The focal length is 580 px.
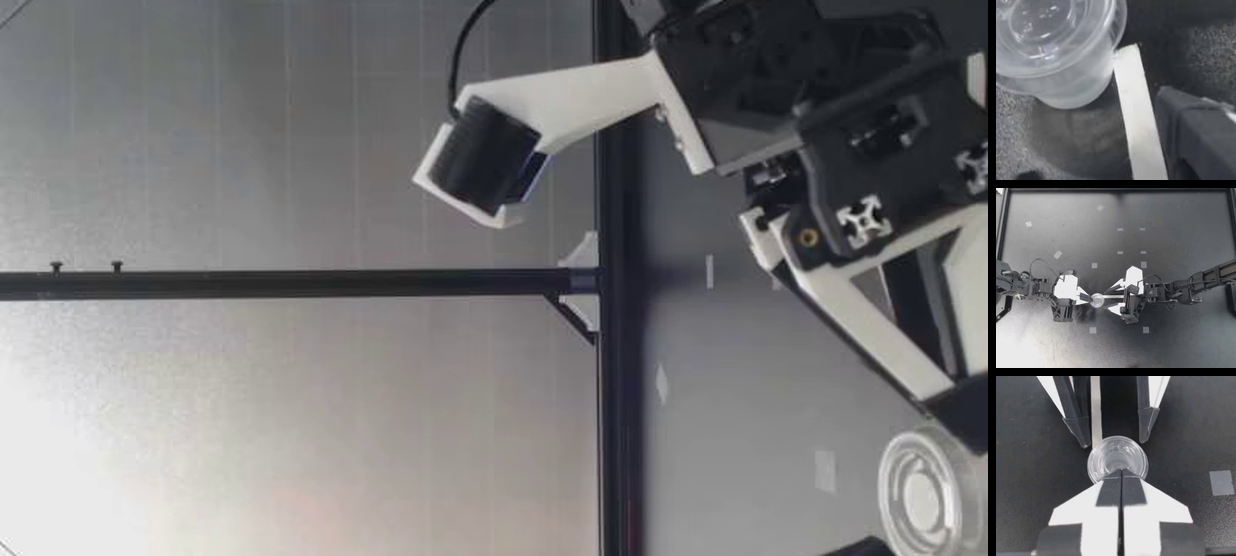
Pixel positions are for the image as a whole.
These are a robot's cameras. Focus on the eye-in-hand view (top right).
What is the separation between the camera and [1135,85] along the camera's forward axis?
0.570ft

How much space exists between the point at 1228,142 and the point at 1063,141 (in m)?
0.09

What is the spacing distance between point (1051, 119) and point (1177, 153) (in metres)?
0.07

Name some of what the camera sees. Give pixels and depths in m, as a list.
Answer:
- cup [1046,22]: 0.146 m

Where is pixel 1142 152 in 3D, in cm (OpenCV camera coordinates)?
(0.7, 1.7, 16.2)

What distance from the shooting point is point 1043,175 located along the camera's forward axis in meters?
0.17

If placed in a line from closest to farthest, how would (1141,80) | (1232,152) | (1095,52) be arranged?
1. (1232,152)
2. (1095,52)
3. (1141,80)

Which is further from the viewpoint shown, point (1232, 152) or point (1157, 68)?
point (1157, 68)

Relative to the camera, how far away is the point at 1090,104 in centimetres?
17.4

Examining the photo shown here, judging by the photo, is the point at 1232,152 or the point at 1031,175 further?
the point at 1031,175

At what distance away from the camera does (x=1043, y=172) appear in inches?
6.54

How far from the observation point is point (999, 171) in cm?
16.9

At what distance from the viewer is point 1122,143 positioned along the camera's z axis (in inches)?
6.52

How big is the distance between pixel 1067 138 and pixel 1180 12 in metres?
0.05

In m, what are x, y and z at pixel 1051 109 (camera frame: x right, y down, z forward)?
(-0.020, 0.006, 0.176)

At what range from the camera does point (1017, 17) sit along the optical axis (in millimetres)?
149

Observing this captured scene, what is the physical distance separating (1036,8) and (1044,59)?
1.6 cm

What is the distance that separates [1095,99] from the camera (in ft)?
0.57
